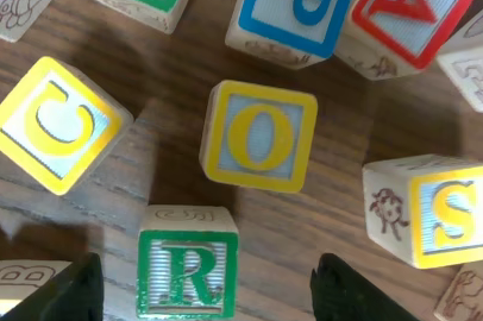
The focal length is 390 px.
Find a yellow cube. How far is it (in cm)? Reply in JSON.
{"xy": [262, 117], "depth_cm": 11.4}
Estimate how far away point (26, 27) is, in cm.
13.4
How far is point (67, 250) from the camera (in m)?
0.143
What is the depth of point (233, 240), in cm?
11.6
